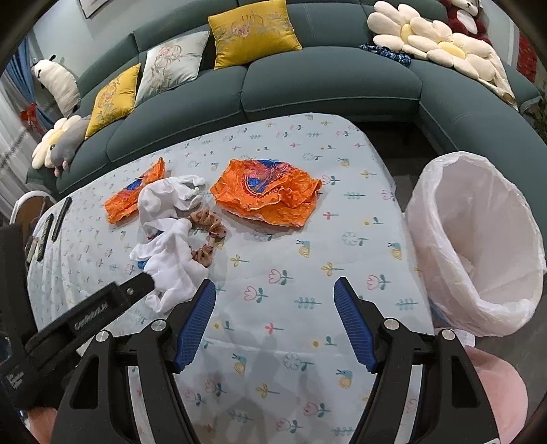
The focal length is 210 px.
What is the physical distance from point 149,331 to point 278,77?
79.0 centimetres

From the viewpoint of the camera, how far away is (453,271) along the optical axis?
0.137m

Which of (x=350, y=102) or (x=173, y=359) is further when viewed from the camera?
(x=350, y=102)

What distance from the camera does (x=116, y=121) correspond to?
0.831 meters

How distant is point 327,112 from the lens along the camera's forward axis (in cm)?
66.0

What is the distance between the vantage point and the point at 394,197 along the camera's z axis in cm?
22.9

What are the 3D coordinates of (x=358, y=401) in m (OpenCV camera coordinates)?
(0.074, 0.152, 0.130)

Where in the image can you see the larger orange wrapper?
[267,195]

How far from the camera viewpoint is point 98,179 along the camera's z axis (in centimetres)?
41.9

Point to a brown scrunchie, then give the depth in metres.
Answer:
[209, 229], 0.250 metres

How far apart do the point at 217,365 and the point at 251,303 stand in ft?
0.243

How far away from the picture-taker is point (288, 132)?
1.070 ft

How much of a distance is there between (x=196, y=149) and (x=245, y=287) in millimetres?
280

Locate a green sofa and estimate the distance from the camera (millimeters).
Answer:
(308, 85), 589 millimeters

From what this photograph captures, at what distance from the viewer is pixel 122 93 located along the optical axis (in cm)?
79.4

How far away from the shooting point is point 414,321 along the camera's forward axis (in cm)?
15.4

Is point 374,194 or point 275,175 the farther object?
point 275,175

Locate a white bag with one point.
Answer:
(475, 239)

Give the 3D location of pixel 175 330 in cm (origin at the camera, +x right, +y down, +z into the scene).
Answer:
(-4.3, 4.3, 7.6)

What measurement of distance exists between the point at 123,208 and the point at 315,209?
1.024 ft

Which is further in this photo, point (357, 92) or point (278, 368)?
point (357, 92)

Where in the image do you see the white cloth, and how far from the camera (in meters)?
(168,232), 0.210 meters
